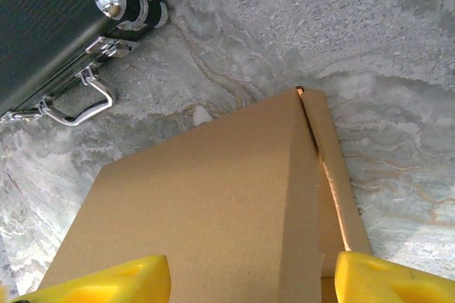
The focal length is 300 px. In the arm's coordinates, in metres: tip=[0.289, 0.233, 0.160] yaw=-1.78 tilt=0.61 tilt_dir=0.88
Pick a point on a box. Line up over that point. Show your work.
Box: pixel (210, 223)
Going straight down, the gripper lands at: (358, 172)
Gap right in the picture ≈ -0.053 m
Gap up in the picture ≈ -0.012 m
Picture right, in the arm's axes = (cos(yaw), sin(yaw)) = (cos(-1.78), sin(-1.78)) = (-0.208, -0.978)
Picture up, in the arm's axes = (-sin(yaw), cos(yaw)) = (0.978, -0.208)
Move = gap right · picture right + gap up · picture up = -0.053 · (-0.208, -0.978) + (-0.012) · (0.978, -0.208) = (-0.001, 0.054) m
Target = tip + move = (0.289, 0.233) + (-0.001, 0.054) = (0.288, 0.287) m
Distance to move = √((-0.001)² + 0.054²) = 0.054 m
Lined up before the move (within 0.02 m)? 0.054 ≥ 0.02, so no
